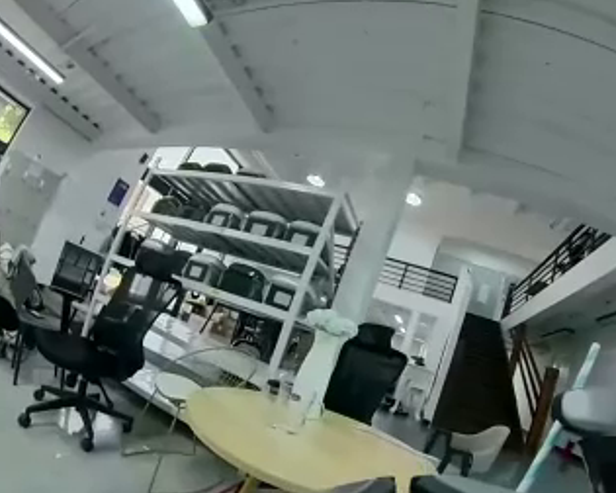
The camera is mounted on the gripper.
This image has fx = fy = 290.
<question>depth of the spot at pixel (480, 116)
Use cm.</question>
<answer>Looks like 208.7 centimeters.</answer>
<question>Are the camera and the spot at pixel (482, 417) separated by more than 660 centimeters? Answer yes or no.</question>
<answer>No</answer>
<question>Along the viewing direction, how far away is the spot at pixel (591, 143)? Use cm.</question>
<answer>Roughly 161.0 centimeters from the viewpoint.</answer>
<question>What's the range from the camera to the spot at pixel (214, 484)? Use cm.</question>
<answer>About 132.5 centimeters from the camera.</answer>
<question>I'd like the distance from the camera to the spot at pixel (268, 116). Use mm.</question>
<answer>3284 millimeters or so.</answer>
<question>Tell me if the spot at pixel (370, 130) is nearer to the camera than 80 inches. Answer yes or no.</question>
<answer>No</answer>
